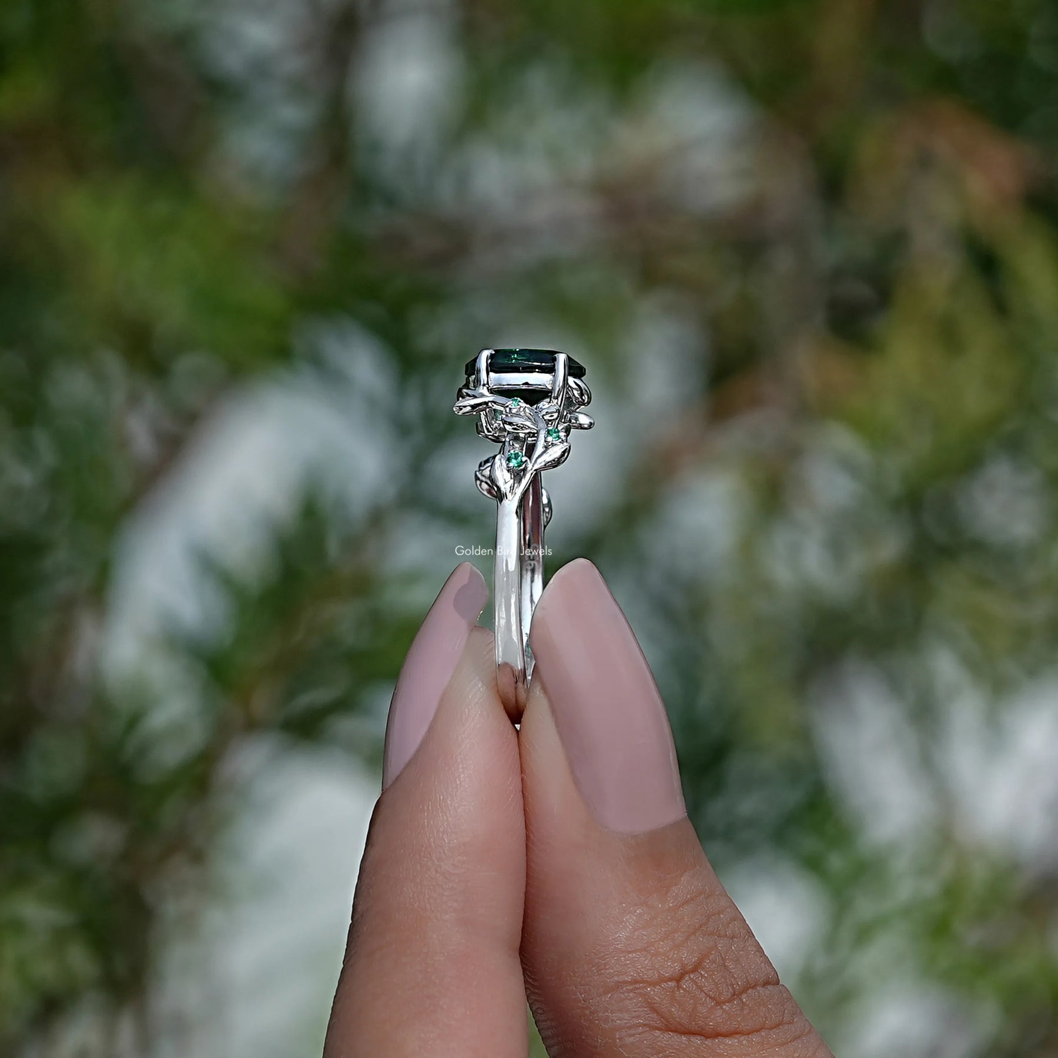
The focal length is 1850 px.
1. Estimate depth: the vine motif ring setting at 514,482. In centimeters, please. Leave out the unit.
12.7
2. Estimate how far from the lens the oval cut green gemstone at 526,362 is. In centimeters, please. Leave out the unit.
12.8
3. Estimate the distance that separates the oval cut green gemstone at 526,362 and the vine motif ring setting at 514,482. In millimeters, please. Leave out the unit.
8
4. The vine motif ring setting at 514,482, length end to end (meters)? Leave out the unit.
0.026
